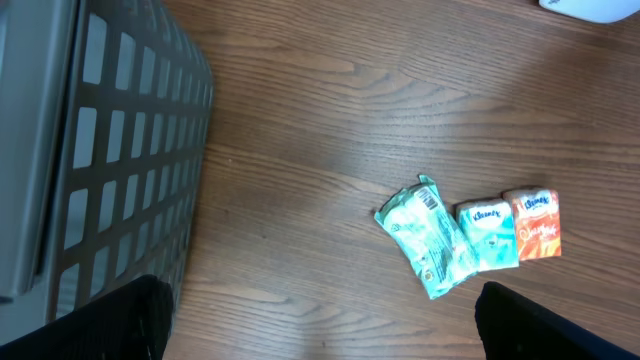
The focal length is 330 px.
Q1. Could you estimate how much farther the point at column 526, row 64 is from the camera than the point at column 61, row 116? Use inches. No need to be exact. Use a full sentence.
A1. The point at column 526, row 64 is farther from the camera than the point at column 61, row 116 by 10 in.

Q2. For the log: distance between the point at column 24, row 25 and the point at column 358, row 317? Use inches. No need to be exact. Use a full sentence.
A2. distance from the point at column 24, row 25 to the point at column 358, row 317 is roughly 16 in

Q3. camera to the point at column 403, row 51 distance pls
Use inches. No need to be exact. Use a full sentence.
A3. The point at column 403, row 51 appears at a camera distance of 14 in.

